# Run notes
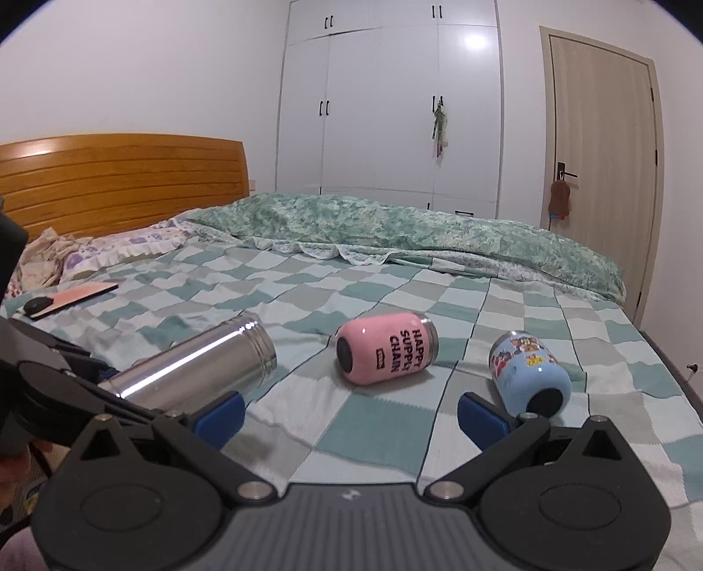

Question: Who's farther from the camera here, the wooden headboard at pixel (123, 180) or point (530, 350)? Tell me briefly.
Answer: The wooden headboard at pixel (123, 180) is more distant.

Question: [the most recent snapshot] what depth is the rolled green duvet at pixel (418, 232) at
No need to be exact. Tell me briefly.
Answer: Somewhere near 100 cm.

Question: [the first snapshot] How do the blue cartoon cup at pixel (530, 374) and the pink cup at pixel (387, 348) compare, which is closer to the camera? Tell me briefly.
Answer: The blue cartoon cup is the nearer one.

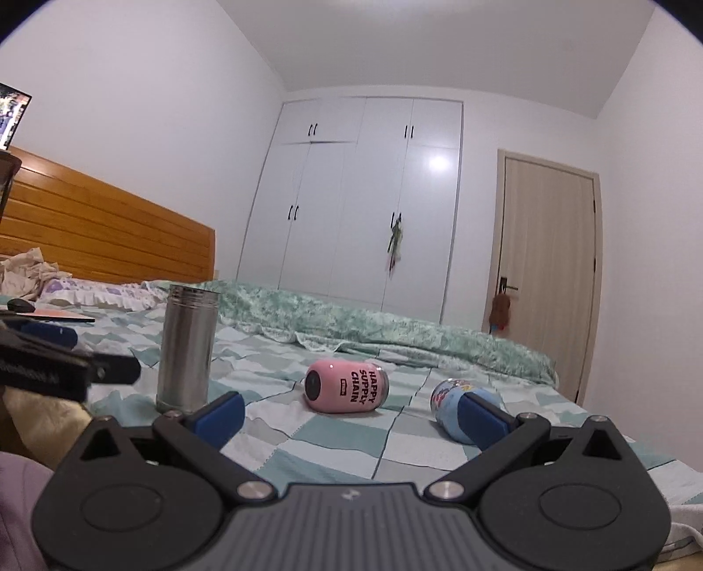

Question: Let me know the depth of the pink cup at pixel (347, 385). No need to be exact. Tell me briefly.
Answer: The pink cup at pixel (347, 385) sits about 45 cm away.

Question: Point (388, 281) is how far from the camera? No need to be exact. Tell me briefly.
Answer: Roughly 232 cm from the viewpoint.

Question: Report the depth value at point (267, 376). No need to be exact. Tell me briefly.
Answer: 57 cm from the camera.

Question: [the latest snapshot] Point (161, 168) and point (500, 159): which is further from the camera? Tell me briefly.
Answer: That would be point (500, 159).

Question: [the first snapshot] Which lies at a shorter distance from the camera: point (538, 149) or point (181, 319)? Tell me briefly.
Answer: Pretty sure it's point (181, 319).

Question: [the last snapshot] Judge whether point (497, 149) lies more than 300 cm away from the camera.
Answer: no

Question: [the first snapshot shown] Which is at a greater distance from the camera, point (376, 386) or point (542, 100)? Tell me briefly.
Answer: Looks like point (542, 100).

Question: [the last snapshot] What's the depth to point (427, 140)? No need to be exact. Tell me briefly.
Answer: It's roughly 229 cm from the lens.

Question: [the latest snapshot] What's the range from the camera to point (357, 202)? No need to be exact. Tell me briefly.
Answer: Roughly 241 cm.

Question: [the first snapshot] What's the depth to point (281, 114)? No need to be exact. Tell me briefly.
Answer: About 222 cm.

